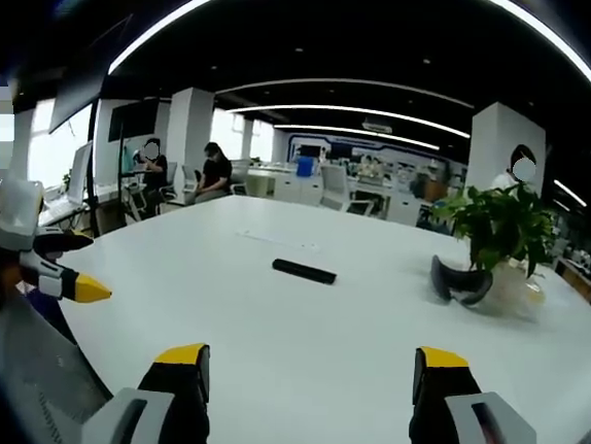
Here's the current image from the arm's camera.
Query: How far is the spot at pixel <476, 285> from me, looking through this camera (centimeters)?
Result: 36.2 cm.
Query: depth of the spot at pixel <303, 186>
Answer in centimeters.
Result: 276.2 cm.
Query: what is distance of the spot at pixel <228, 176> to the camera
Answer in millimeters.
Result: 2516 mm.
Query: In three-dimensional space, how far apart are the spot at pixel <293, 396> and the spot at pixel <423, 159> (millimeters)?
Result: 5235 mm.
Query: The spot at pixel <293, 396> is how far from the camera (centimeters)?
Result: 19.0 cm.
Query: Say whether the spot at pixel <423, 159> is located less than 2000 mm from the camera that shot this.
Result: No.
